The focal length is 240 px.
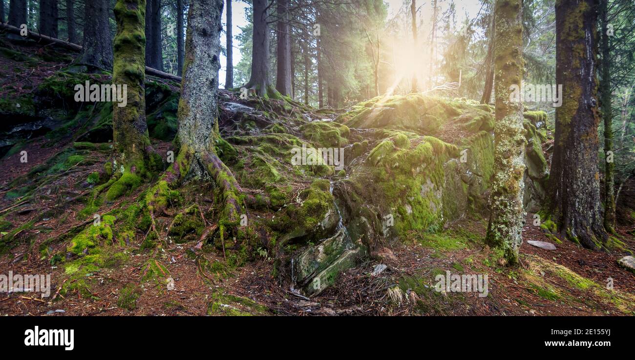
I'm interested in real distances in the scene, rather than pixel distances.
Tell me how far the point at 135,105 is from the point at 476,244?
7.53 m

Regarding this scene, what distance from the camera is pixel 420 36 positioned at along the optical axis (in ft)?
68.0

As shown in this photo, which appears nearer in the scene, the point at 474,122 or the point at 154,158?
the point at 154,158

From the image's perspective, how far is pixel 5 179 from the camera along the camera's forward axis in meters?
5.01

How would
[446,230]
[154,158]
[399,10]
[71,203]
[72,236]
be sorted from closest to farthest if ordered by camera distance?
[72,236]
[71,203]
[154,158]
[446,230]
[399,10]

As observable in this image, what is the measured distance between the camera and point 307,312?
3.06m

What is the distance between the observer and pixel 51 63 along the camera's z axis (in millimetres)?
8250

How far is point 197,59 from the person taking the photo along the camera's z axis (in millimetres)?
4953

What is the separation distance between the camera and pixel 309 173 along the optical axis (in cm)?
580

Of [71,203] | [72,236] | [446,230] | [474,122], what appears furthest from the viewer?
[474,122]

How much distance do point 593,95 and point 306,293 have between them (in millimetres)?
7896

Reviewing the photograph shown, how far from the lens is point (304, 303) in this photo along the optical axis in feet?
10.6

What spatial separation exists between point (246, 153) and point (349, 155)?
294 centimetres

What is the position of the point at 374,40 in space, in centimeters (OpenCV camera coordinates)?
(375, -919, 1592)

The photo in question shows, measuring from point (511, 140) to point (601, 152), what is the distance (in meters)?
6.08

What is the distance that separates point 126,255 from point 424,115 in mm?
8984

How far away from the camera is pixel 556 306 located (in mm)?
3373

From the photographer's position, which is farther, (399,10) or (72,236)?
(399,10)

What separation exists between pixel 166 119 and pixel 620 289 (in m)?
10.4

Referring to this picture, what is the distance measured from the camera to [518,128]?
4168mm

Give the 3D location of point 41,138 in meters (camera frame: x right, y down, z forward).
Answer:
(-7.22, -1.09, 6.32)

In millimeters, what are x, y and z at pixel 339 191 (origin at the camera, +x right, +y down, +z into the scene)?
(441, 233, 4906)
